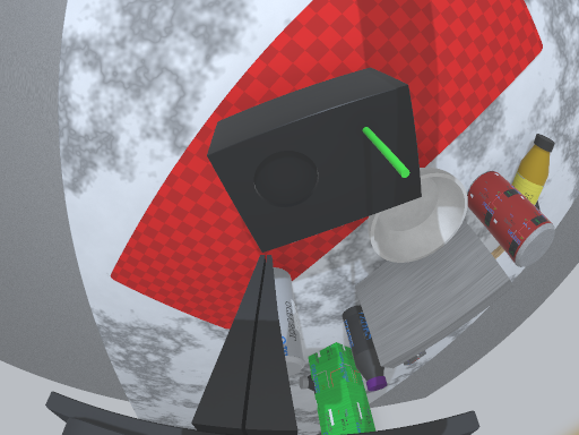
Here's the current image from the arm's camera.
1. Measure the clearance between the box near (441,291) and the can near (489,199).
approximately 1.7 centimeters
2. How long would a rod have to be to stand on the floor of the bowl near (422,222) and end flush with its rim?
approximately 3.4 centimeters
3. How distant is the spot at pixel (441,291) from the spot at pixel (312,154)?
approximately 23.6 centimeters
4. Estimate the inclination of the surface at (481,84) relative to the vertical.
approximately 90°
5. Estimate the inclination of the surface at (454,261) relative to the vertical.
approximately 0°
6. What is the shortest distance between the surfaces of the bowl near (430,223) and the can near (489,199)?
approximately 3.2 centimeters
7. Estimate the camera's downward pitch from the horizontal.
approximately 52°
